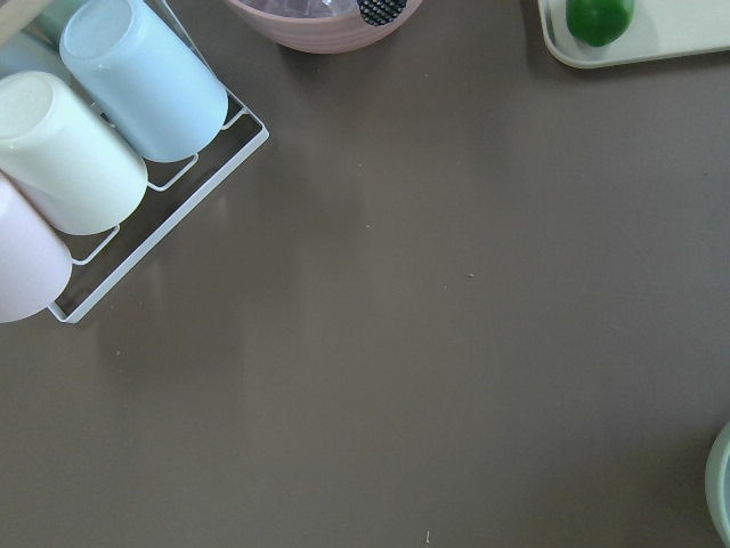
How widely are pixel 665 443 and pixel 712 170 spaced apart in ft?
0.688

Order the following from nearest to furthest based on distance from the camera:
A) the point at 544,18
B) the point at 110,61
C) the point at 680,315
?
the point at 110,61 → the point at 680,315 → the point at 544,18

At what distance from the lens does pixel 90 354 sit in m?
0.426

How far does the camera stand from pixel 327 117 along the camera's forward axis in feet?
1.458

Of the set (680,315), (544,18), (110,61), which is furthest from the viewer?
(544,18)

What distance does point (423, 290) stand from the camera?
41.0 centimetres

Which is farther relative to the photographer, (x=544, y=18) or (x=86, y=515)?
(x=544, y=18)

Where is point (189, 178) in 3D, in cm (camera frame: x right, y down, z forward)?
(-14.6, -8.2, 44.3)

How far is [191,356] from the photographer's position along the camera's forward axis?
0.418 m

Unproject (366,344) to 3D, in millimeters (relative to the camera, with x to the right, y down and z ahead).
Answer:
(1, 51, 407)

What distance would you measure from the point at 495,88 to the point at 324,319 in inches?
9.22

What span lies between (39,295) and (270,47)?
0.903 ft

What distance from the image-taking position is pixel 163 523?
39.6 cm

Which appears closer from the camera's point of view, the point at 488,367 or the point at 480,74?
the point at 488,367

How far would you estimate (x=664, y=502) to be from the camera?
0.368m

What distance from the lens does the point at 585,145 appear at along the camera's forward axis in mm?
420

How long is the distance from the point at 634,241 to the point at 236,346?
0.316 m

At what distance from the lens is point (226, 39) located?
46.7 cm

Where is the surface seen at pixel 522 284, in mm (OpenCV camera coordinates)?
(120, 6, 404)

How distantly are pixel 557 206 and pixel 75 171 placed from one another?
1.097 ft

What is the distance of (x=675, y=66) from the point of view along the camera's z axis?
1.393 feet

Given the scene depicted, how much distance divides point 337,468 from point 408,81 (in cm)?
31.4

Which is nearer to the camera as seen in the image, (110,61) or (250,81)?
(110,61)
